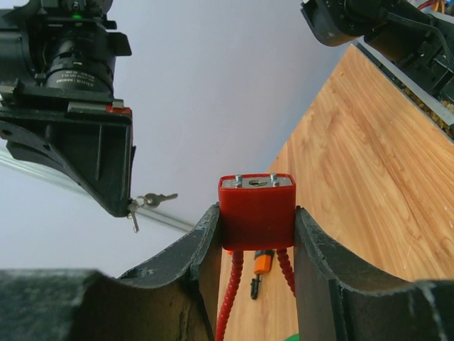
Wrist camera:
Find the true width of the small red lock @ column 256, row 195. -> ~32 millimeters
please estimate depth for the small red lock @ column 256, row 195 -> ~128 millimeters
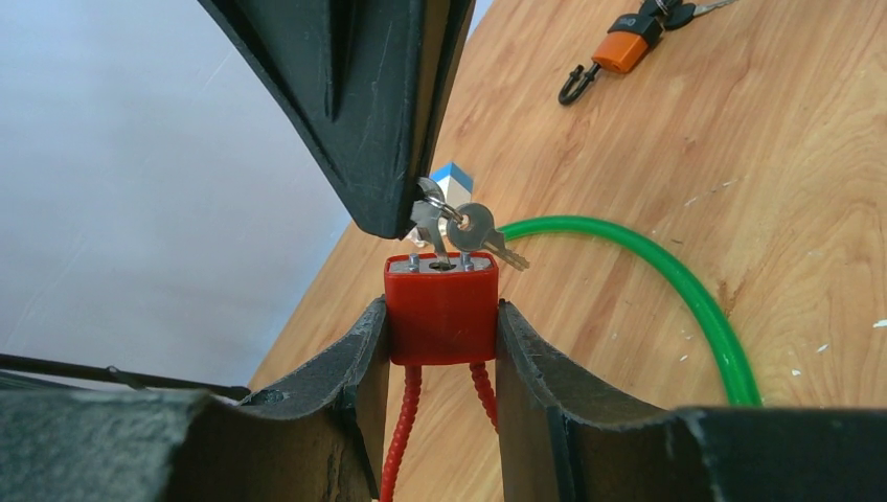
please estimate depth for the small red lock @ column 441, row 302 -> ~131 millimeters
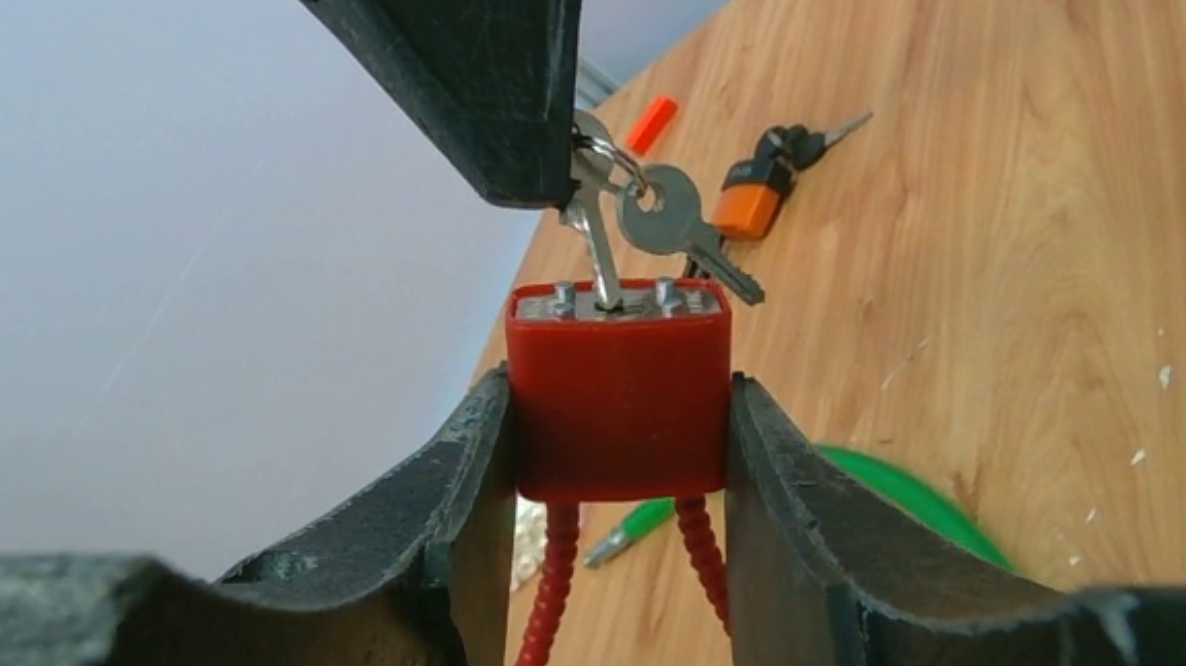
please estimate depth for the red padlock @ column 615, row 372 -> ~129 millimeters
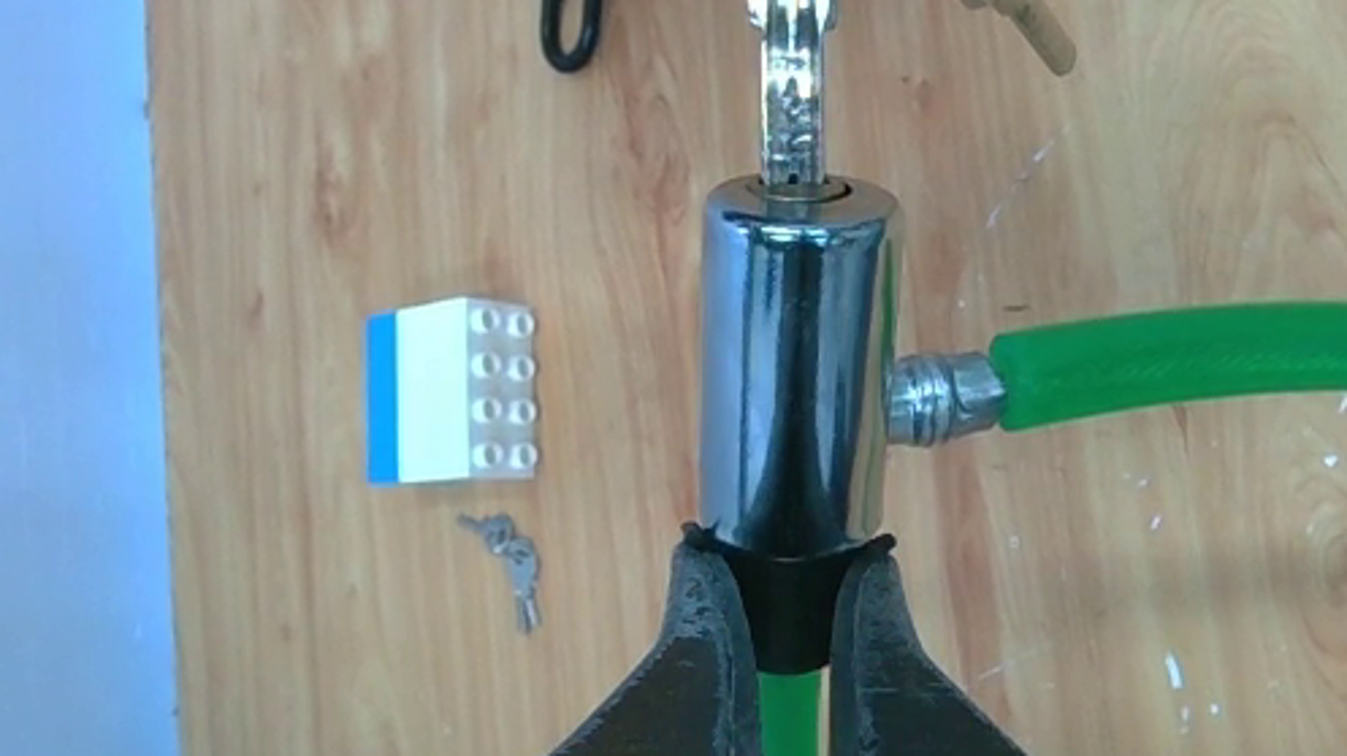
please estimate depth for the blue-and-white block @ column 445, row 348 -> ~416 millimeters
